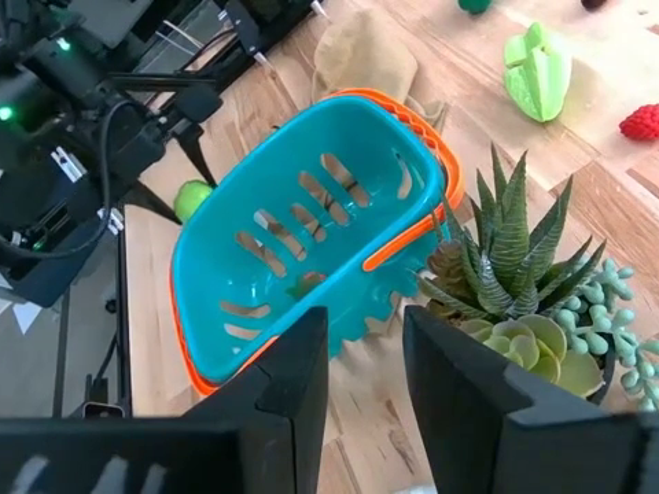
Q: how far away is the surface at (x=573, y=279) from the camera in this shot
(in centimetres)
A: 21.0 cm
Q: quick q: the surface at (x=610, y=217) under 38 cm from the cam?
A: yes
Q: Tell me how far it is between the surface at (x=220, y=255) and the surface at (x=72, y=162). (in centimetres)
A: 41.6 cm
